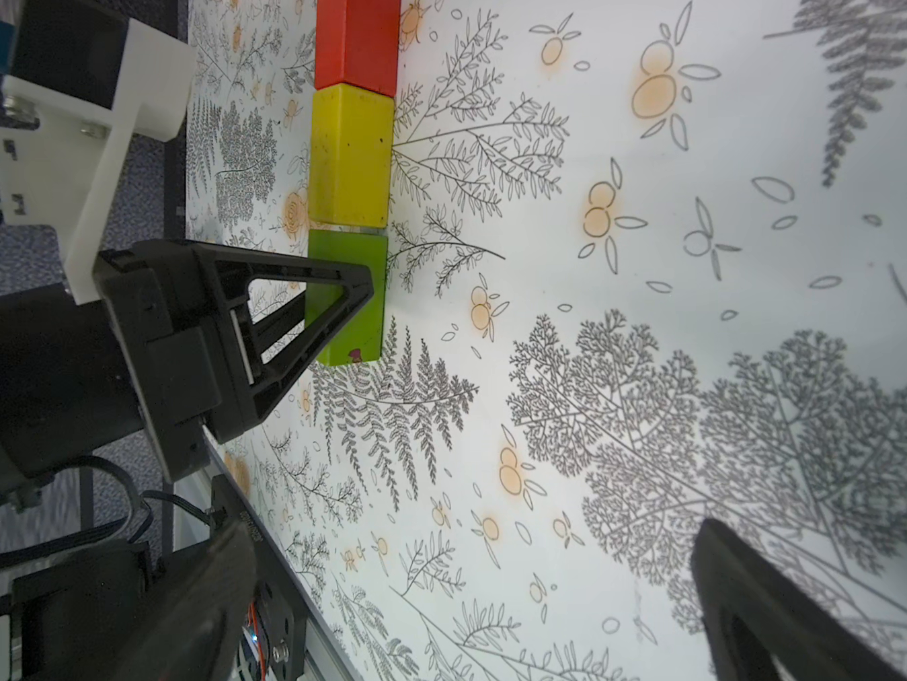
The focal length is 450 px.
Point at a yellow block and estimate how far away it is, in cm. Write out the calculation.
Pixel: (349, 111)
Endpoints: (310, 152), (390, 157)
Span in pixels = √((390 - 310)² + (157 - 152)²) = 80 px
Actual span ≈ 3.9 cm
Depth = focal length · actual span / span in pixels = 450 · 3.9 / 80 = 21.9 cm
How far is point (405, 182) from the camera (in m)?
0.219
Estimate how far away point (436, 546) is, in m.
0.210
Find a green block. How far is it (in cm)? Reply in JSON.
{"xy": [363, 248], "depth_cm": 22.4}
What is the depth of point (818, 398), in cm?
10.5
